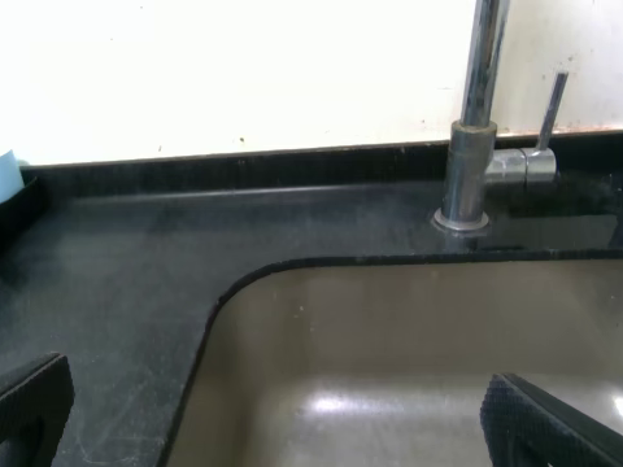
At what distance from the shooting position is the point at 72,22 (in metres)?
0.416

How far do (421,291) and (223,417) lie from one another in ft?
0.677

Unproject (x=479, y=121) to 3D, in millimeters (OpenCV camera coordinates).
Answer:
(141, -95, 371)

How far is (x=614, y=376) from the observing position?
1.437 feet

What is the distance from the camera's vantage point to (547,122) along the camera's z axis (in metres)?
0.379

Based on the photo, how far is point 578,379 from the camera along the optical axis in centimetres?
45.0

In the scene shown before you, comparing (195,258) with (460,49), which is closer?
(195,258)

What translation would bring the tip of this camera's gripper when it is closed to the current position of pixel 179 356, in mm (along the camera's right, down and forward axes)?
(-87, 52, 199)

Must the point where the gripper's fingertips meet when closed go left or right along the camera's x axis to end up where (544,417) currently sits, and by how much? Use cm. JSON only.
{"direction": "right", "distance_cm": 5.0}

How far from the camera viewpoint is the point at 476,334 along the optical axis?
0.425 m

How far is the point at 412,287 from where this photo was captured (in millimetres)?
398

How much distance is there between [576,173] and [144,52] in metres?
0.485

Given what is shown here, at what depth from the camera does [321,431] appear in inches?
17.09

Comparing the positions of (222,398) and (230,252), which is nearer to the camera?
(222,398)

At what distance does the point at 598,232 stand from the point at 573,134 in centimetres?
12.8

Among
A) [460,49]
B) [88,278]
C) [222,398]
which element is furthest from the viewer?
[460,49]

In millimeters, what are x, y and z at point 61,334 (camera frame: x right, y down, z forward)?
(-198, 80, 320)

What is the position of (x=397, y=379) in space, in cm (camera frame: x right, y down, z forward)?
(9.0, 15.4, 45.4)

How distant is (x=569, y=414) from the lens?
80mm

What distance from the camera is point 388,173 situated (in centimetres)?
48.8

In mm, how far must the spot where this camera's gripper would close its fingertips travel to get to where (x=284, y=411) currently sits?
377

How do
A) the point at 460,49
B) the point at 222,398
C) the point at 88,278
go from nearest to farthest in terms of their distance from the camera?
the point at 222,398 < the point at 88,278 < the point at 460,49

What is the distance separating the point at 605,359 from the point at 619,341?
2.5cm

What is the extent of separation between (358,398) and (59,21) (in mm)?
501

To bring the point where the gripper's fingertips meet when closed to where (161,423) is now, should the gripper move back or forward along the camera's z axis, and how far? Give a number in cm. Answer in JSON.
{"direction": "forward", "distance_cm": 15.4}

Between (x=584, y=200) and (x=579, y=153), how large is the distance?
62 mm

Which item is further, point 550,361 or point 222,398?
point 550,361
